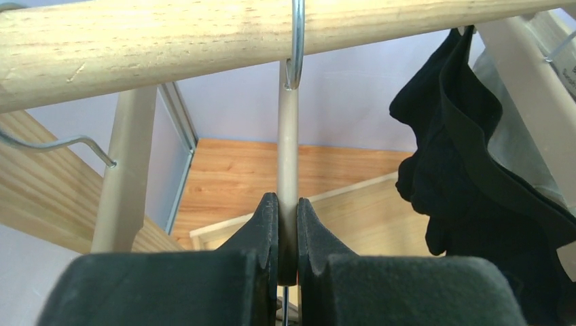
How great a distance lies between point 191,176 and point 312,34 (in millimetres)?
662

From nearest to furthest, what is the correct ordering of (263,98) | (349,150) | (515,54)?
1. (515,54)
2. (263,98)
3. (349,150)

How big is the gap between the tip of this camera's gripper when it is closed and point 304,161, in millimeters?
594

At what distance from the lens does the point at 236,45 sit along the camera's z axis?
9.5cm

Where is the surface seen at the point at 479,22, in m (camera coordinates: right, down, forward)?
(0.079, -0.061, 0.123)

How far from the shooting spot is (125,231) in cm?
13.4

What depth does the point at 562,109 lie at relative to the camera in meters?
0.178

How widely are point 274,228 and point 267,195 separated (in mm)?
33

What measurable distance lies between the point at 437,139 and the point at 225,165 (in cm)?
53.0

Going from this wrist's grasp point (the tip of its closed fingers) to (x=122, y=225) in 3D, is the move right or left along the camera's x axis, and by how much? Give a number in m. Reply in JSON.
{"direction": "left", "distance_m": 0.077}

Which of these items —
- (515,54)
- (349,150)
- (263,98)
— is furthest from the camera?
(349,150)

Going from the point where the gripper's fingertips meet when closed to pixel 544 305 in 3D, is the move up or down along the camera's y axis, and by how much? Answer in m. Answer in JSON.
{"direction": "down", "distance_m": 0.074}

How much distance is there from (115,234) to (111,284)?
0.111 meters

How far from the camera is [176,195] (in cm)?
68.8

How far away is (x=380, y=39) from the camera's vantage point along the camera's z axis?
0.373 ft

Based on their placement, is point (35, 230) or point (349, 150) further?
point (349, 150)

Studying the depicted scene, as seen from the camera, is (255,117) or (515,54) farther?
(255,117)

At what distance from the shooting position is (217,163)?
73.1 centimetres

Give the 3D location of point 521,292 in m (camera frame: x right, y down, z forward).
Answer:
(0.164, 0.091, 0.208)

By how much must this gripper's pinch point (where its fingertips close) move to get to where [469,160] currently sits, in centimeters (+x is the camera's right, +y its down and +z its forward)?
(14.5, -2.3, 8.8)

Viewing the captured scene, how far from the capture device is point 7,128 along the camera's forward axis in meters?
0.114

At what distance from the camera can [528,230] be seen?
0.211 m

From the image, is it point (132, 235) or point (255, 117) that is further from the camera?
point (255, 117)

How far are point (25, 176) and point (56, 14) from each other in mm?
72

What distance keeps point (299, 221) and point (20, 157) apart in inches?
4.53

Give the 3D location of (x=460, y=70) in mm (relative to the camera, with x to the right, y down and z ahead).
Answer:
(156, -89, 271)

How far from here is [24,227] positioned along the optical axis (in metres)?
0.126
